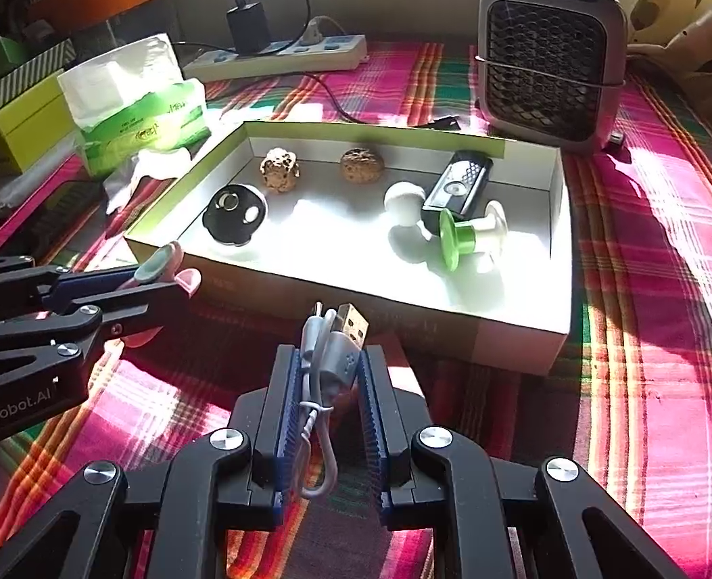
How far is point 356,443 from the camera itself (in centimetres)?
16.9

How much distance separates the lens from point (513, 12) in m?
0.23

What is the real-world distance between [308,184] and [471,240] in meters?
0.13

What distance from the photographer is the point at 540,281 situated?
0.688 feet

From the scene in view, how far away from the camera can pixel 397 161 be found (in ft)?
0.93

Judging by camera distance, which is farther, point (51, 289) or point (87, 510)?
point (51, 289)

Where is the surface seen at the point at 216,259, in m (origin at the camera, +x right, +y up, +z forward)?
(-0.067, 0.014, 0.193)

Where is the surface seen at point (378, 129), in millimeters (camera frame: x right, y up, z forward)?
(16, 109, 271)

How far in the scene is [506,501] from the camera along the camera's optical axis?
70 millimetres

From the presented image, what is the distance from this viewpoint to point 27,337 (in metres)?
0.10

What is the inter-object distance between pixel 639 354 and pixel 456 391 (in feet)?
0.33

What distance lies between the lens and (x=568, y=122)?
0.860 ft

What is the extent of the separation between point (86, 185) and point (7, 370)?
0.33 meters

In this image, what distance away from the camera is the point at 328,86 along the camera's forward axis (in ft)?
1.35

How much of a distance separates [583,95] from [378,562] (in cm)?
30.3

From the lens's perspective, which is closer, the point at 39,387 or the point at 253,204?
the point at 39,387
